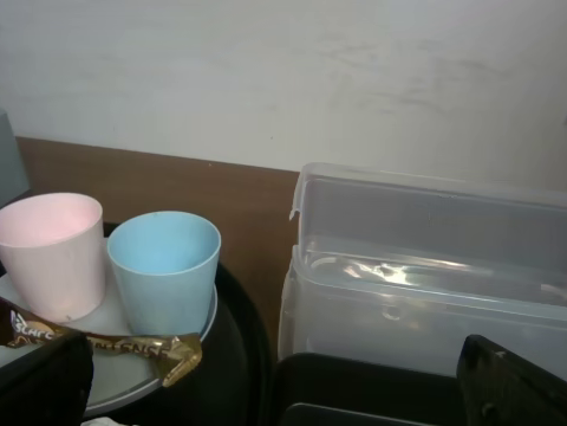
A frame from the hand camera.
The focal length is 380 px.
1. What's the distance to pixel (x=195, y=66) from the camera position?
roughly 569 mm
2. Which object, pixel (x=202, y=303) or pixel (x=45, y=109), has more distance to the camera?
pixel (x=45, y=109)
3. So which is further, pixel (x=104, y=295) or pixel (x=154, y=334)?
pixel (x=104, y=295)
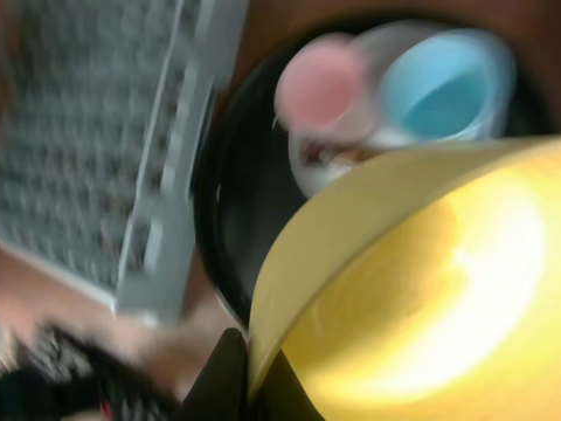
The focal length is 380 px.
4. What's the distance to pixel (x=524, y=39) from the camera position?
roughly 341 mm
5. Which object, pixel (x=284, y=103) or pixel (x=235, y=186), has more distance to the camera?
pixel (x=235, y=186)
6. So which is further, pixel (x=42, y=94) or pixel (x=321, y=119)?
pixel (x=42, y=94)
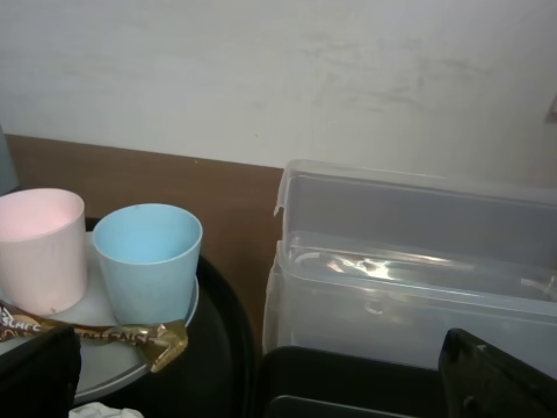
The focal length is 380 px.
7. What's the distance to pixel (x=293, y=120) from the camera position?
roughly 593 mm
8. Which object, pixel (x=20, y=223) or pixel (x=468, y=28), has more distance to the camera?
pixel (x=468, y=28)
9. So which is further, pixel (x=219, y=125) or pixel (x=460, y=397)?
pixel (x=219, y=125)
